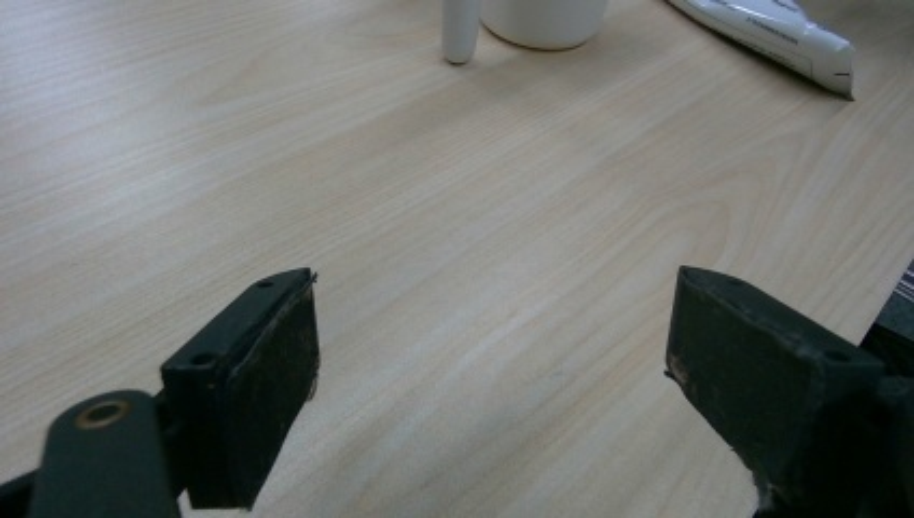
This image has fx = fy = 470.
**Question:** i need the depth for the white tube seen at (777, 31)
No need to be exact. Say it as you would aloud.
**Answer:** two hundred forty-five millimetres

